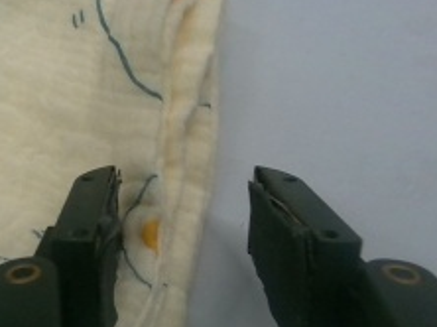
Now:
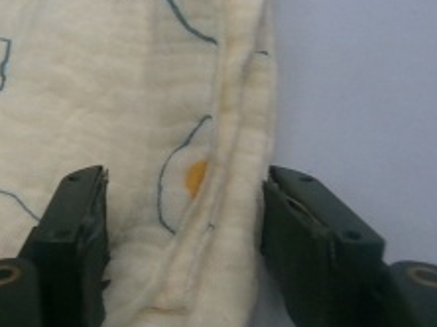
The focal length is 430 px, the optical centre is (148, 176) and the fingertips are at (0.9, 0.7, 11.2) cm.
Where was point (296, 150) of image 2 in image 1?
[229, 206]
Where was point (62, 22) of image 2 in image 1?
[6, 57]
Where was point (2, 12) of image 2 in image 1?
out of view
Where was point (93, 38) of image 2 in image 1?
[38, 75]
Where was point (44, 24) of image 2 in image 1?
out of view
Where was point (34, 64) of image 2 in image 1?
out of view
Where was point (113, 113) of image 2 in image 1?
[60, 156]
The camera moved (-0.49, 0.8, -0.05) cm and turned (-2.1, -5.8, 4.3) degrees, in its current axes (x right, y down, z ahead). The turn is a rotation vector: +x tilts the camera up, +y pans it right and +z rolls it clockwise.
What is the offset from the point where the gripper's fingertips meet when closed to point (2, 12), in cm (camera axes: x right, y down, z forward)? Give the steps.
In image 1: out of view, so can't triangulate
Depth: about 13.3 cm
Right of the camera = (x - centre x) * depth / focal length = (2 - 148) * 13.3 / 430 = -4.5 cm
Down from the camera = (y - centre y) * depth / focal length = (12 - 176) * 13.3 / 430 = -5.1 cm
From the fingertips = (right, down, depth) - fingertips = (-4.5, -5.1, 13.3) - (0.9, 0.7, 11.2) = (-5.4, -5.8, 2.1) cm
Between the fingers? no
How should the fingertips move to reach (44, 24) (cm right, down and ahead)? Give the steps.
In image 1: out of view, so can't triangulate
Depth: about 13.0 cm
Right of the camera = (x - centre x) * depth / focal length = (44 - 148) * 13.0 / 430 = -3.1 cm
Down from the camera = (y - centre y) * depth / focal length = (24 - 176) * 13.0 / 430 = -4.6 cm
From the fingertips = (right, down, depth) - fingertips = (-3.1, -4.6, 13.0) - (0.9, 0.7, 11.2) = (-4.0, -5.3, 1.8) cm
Between the fingers? no
